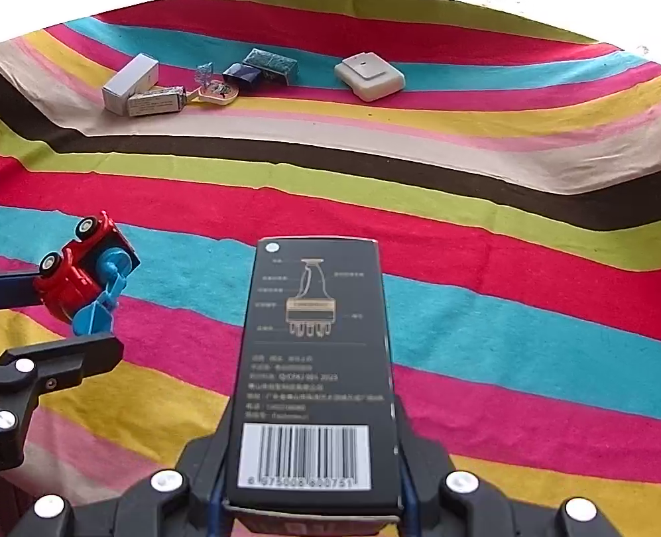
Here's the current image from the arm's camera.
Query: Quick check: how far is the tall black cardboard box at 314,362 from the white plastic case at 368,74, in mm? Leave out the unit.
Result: 464
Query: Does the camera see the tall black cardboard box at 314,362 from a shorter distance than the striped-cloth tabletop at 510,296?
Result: yes
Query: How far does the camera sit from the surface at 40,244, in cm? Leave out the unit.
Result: 28
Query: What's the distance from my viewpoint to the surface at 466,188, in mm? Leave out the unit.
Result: 330
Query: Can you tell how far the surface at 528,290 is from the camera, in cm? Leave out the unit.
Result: 24
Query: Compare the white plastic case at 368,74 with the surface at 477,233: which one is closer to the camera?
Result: surface at 477,233
